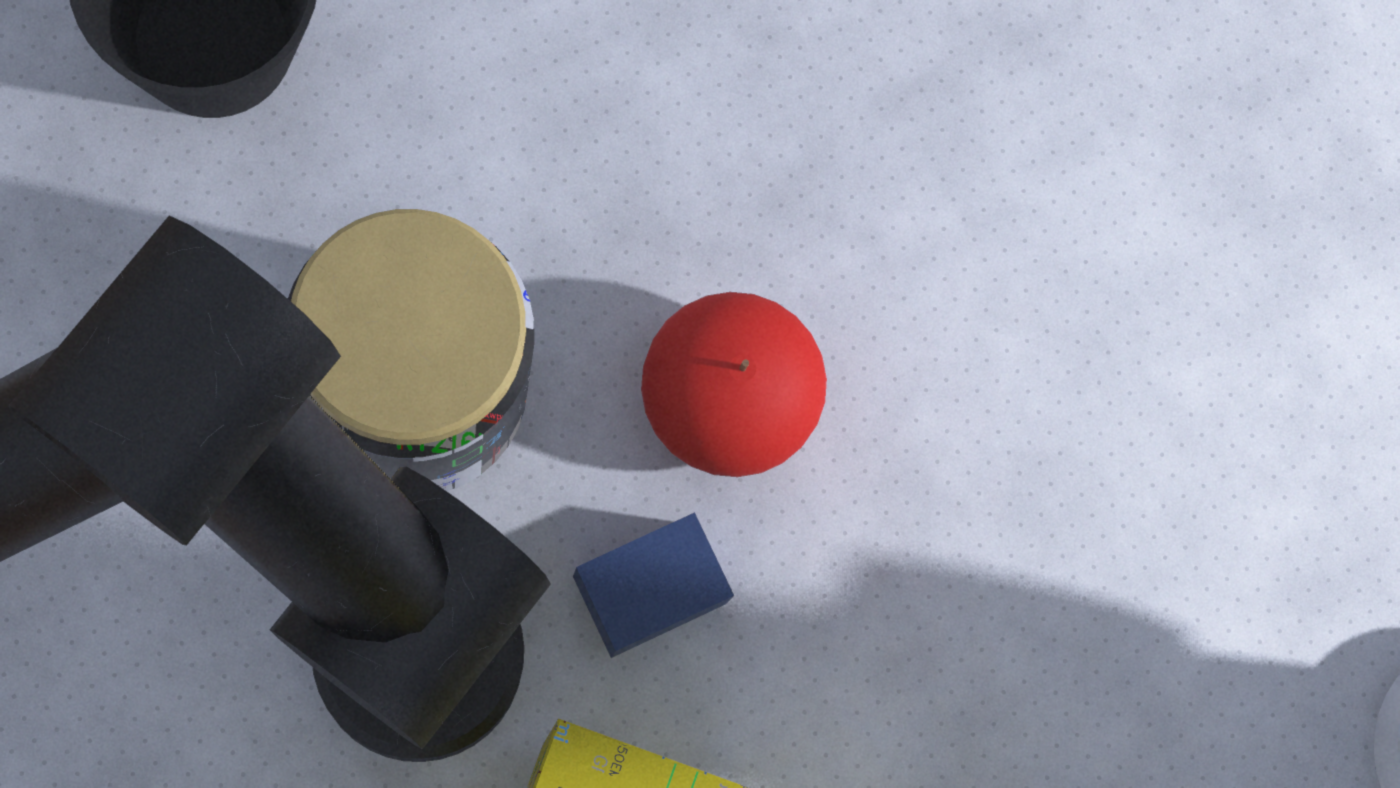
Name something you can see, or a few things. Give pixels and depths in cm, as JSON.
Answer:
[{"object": "block", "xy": [652, 585], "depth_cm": 99.7}]

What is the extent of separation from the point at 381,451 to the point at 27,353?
0.177m

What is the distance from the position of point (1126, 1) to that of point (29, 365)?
0.529 m

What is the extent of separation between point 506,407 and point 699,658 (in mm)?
148

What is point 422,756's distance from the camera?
3.210ft

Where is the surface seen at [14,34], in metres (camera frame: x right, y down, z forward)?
(-0.265, -0.139, 1.045)

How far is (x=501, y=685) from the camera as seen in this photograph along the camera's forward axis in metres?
0.982

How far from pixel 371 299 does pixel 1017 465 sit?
0.276 m

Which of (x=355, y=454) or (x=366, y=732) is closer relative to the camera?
(x=355, y=454)

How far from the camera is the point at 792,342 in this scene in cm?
99.1

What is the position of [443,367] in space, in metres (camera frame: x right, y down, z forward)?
(-0.087, -0.009, 0.916)

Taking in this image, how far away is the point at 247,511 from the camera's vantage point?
2.377ft

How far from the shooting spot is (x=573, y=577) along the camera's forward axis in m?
1.025

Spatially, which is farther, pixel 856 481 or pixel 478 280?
pixel 856 481

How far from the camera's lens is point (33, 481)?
714mm

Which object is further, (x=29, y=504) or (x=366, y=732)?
(x=366, y=732)

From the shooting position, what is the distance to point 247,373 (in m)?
0.686

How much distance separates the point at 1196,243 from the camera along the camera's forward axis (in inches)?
42.22
